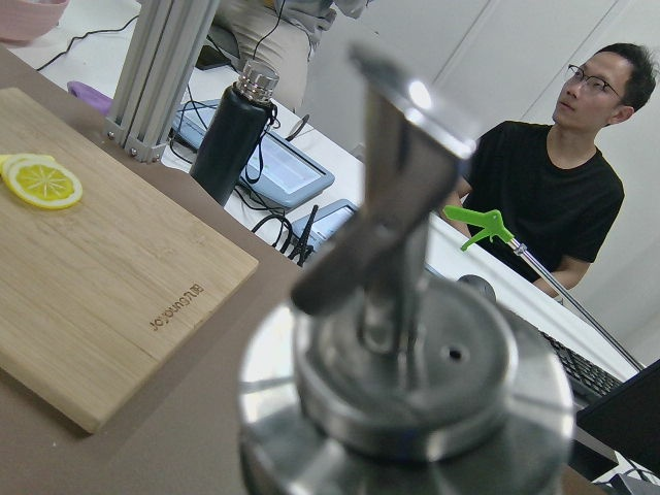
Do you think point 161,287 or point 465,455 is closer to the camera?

point 465,455

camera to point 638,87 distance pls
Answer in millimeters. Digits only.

1292

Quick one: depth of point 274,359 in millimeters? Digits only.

171

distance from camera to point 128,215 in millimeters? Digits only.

459

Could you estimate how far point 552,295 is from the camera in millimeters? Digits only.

1321

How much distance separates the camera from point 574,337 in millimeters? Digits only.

1078

